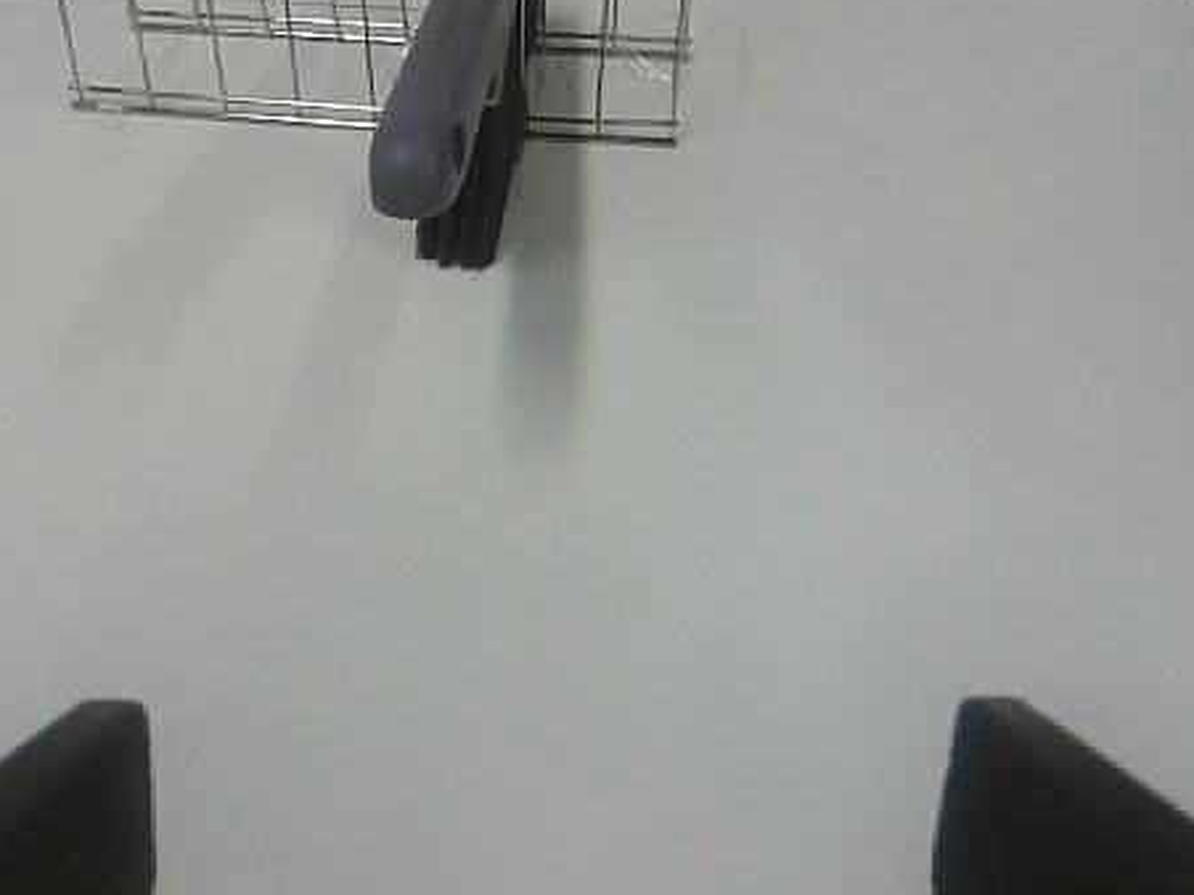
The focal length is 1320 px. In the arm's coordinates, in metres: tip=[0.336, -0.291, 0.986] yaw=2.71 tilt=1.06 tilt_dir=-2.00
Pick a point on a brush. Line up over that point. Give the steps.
Brush: pixel (451, 72)
Where the gripper would land: below the image
Error right in the image ≈ -0.026 m
Error up in the image ≈ 0.334 m
Image right, in the arm's axes = (cos(yaw), sin(yaw)) = (cos(2.71), sin(2.71)) = (-0.908, 0.418)
Image up, in the arm's axes = (-sin(yaw), cos(yaw)) = (-0.418, -0.908)
Move = error right × image right + error up × image up = -0.026 × (-0.908, 0.418) + 0.334 × (-0.418, -0.908) = (-0.116, -0.314) m
Target = tip + move = (0.336, -0.291) + (-0.116, -0.314) = (0.220, -0.605) m
Distance to move = √((-0.116)² + (-0.314)²) = 0.335 m
Lined up already (within 0.02 m)? 0.335 ≥ 0.02, so no
